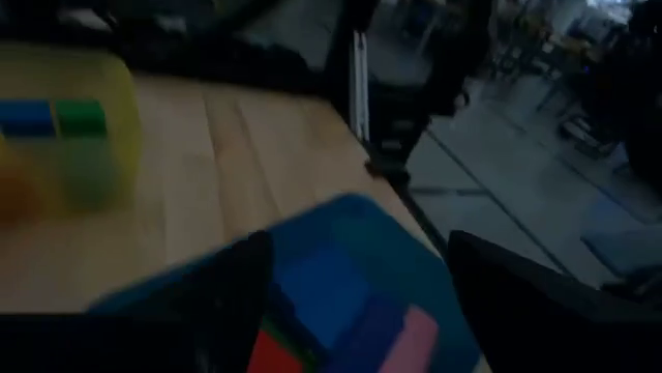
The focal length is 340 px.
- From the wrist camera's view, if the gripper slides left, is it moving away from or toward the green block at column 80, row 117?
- toward
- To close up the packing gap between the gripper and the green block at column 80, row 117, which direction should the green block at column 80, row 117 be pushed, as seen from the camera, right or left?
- right
